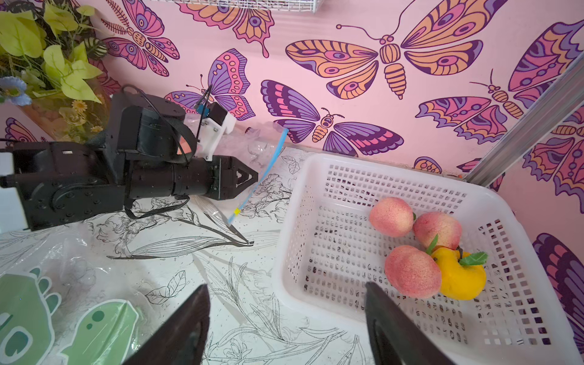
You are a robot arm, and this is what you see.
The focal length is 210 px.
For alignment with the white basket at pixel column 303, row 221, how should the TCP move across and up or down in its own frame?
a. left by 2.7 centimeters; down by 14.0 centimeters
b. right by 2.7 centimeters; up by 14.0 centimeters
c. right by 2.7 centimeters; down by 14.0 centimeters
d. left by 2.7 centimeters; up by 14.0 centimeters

c

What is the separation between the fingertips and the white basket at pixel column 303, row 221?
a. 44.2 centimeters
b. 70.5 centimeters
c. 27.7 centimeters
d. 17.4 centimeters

c

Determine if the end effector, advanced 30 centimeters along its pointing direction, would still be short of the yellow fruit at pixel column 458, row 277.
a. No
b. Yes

a

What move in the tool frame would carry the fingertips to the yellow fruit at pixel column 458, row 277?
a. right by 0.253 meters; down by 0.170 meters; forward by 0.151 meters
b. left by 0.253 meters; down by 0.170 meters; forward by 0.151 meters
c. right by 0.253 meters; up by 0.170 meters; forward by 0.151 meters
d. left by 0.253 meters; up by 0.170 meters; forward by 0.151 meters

a

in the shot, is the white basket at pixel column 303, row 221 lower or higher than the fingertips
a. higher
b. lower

a

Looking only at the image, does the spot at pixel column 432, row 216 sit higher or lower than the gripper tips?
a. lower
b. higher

b

